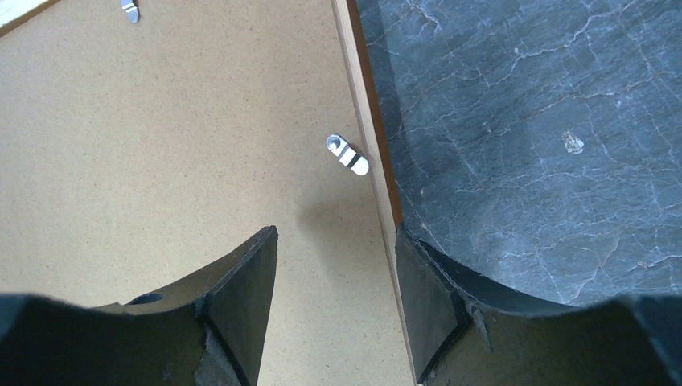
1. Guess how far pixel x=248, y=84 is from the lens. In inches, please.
7.0
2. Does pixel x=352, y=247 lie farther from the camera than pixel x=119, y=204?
no
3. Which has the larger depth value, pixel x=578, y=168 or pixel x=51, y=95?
pixel x=51, y=95
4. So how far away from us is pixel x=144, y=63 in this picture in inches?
7.7
